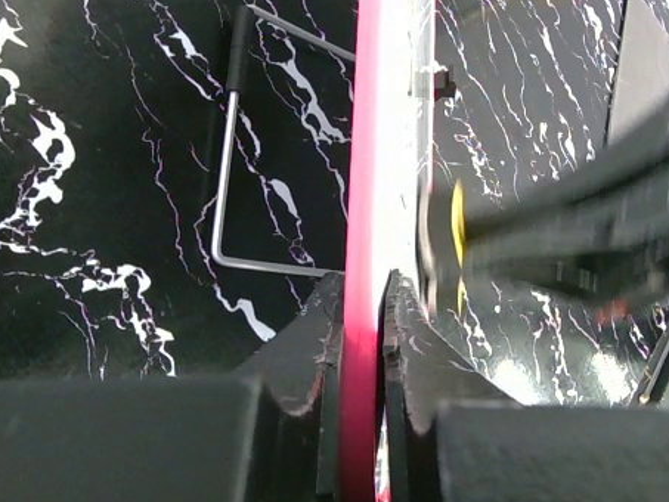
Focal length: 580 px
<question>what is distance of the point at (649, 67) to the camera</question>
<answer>The camera is 0.702 m from the point at (649, 67).</answer>
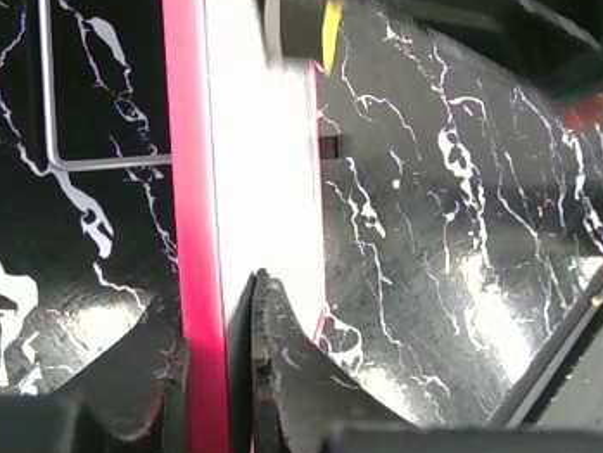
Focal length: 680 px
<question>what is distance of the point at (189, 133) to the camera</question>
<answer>The camera is 0.104 m from the point at (189, 133).</answer>
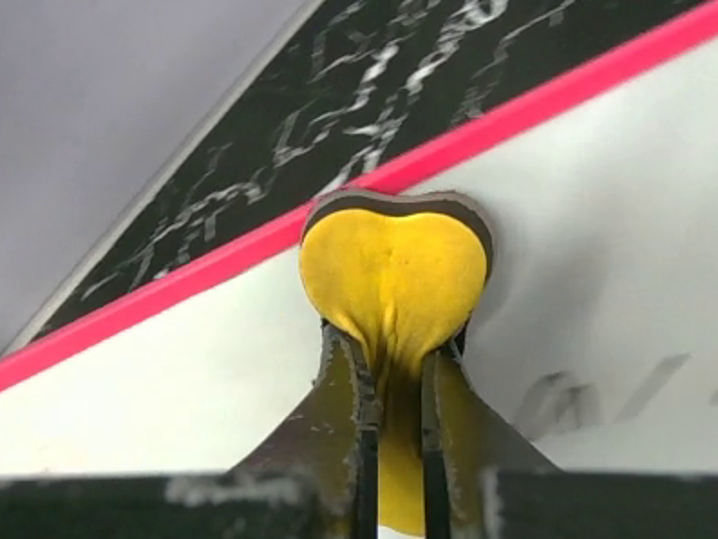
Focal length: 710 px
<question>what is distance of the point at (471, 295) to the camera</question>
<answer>The camera is 0.126 m from the point at (471, 295).</answer>
